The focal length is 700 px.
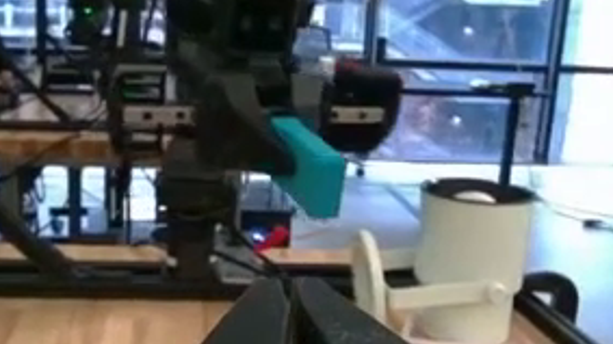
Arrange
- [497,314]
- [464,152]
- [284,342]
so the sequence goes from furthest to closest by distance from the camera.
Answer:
[464,152] → [497,314] → [284,342]

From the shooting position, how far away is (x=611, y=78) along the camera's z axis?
490.8 cm

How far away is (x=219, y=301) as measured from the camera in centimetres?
75.7

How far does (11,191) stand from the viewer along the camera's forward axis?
167.0 cm

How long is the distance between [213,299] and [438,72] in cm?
414.7

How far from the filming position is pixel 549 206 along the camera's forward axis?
14.656 feet

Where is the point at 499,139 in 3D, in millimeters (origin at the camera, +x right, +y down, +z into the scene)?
(1264, -213, 4867)

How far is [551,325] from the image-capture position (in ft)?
2.42

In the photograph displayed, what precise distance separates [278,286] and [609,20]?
5224 mm

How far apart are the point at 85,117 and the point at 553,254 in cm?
259.7

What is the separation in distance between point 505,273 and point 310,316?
61.9cm

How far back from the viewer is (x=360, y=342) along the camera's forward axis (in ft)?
0.27

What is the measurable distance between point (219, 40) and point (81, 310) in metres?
0.40

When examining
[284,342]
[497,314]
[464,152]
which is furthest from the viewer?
[464,152]

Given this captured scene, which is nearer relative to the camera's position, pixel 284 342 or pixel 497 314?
pixel 284 342

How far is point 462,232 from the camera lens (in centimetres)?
66.5

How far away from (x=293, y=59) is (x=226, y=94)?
6.3cm

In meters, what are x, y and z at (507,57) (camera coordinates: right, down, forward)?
(1.291, -0.744, 4.771)

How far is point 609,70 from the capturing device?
4.90 metres

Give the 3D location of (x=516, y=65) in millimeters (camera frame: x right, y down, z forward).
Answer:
(1349, -688, 4782)

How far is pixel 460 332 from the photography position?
684mm
